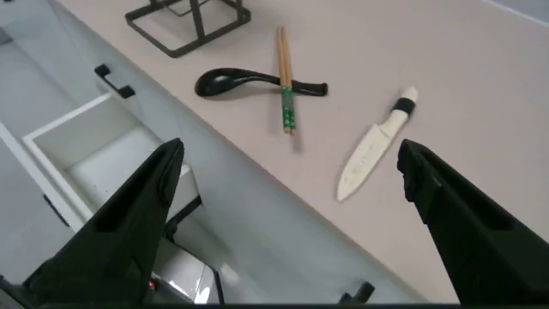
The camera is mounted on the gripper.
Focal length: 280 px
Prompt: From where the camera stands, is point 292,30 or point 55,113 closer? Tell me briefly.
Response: Point 292,30, I think.

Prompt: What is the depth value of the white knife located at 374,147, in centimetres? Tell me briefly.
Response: The white knife located at 374,147 sits about 30.9cm away.

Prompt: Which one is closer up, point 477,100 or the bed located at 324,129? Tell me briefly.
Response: I don't see any bed in this image.

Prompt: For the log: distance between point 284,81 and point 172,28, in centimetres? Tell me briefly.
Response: It comes to 19.9cm.

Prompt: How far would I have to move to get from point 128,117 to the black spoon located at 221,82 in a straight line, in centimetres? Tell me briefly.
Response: They're about 56.1cm apart.

